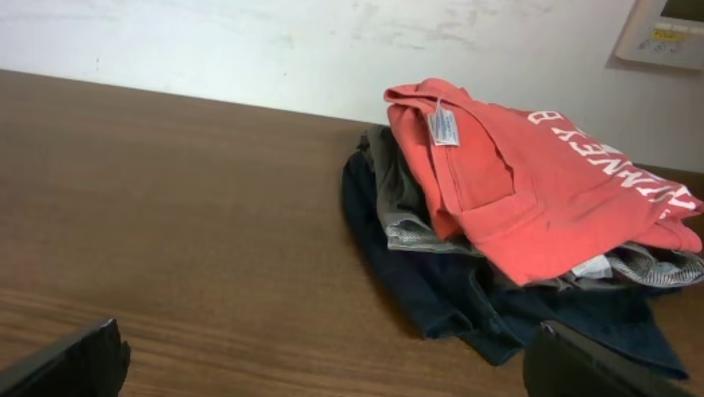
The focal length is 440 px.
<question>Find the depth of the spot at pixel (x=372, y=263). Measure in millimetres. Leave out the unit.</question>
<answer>360</answer>
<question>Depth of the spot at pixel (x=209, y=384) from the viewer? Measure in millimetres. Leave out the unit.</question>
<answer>260</answer>
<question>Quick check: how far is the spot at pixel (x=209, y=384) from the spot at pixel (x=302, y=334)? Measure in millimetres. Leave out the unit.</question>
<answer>69</answer>
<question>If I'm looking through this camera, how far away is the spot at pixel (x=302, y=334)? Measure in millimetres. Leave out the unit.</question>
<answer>303</answer>
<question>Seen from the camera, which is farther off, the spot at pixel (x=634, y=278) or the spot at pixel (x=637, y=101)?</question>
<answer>spot at pixel (x=637, y=101)</answer>
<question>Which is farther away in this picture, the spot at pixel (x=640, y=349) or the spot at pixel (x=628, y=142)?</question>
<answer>spot at pixel (x=628, y=142)</answer>
